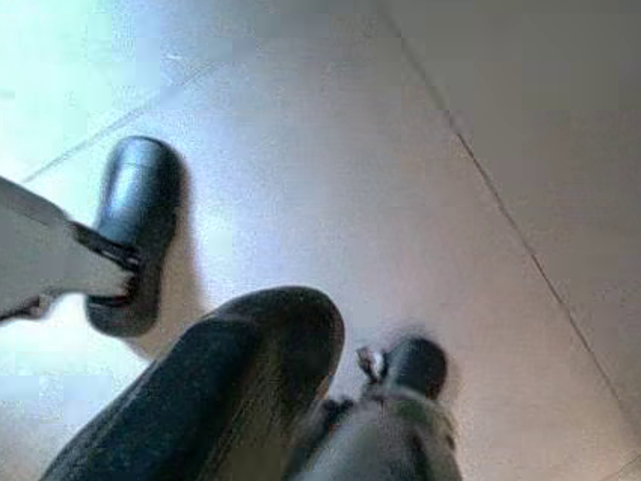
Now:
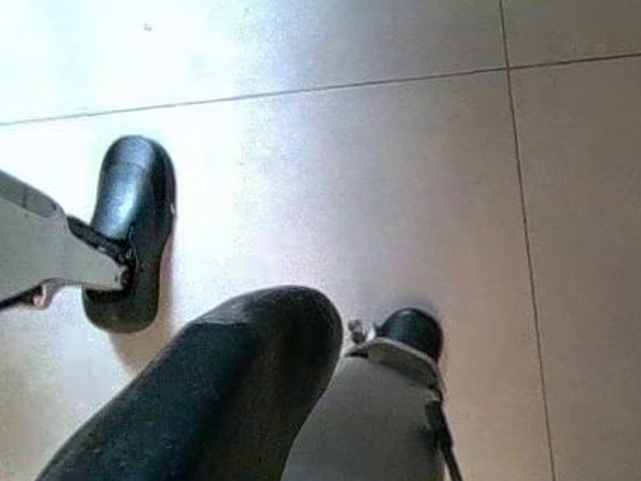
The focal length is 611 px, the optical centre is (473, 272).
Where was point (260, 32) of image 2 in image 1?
[120, 45]
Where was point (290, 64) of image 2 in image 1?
[163, 62]
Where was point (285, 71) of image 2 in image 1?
[162, 72]
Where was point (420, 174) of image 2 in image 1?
[335, 112]
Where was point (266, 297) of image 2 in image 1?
on the gripper
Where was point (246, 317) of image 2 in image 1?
on the gripper
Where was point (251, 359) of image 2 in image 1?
on the gripper
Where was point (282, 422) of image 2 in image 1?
on the gripper
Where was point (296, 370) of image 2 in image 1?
on the gripper
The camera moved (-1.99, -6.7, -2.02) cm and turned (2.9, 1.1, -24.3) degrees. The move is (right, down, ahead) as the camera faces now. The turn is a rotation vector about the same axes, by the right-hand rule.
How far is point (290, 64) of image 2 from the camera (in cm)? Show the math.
In image 1: (163, 62)
Lens distortion: small
With the camera's turn undone = (163, 62) rotated by (-2.9, -1.1, 24.3) degrees = (262, -16)
Disparity in y = -16 - 64 = -80 px
Pixels from centre = -16 - 272 = -288 px
Depth = (focal length × move down - pixels from centre × move ahead) / disparity = (611 × (-6.7) - (-288) × (-2.02)) / (-80) = (-4093.7 - 581.76) / (-80) = -4675.46 / (-80) = 58.4 cm
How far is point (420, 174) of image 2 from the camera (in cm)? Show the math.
In image 1: (335, 112)
Lens distortion: small
With the camera's turn undone = (335, 112) rotated by (-2.9, -1.1, 24.3) degrees = (396, 99)
Disparity in y = 99 - 174 = -75 px
Pixels from centre = 99 - 272 = -173 px
Depth = (focal length × move down - pixels from centre × move ahead) / disparity = (611 × (-6.7) - (-173) × (-2.02)) / (-75) = (-4093.7 - 349.46) / (-75) = -4443.16 / (-75) = 59.2 cm
